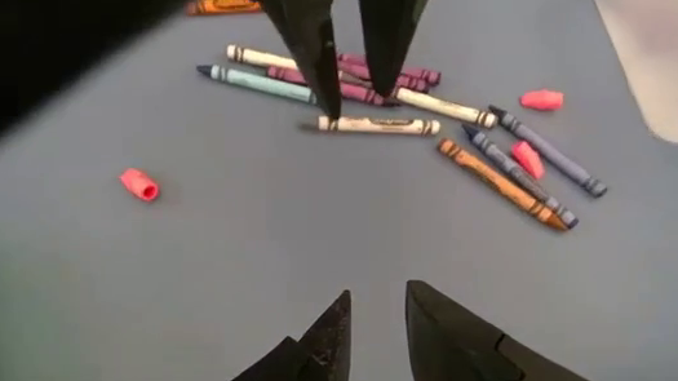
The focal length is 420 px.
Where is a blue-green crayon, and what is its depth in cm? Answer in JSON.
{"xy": [475, 134], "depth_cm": 27.1}
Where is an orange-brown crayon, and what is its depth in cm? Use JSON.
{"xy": [450, 149], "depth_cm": 26.5}
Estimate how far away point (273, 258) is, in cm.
22.8
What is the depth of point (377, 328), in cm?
21.9
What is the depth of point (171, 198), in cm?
23.5
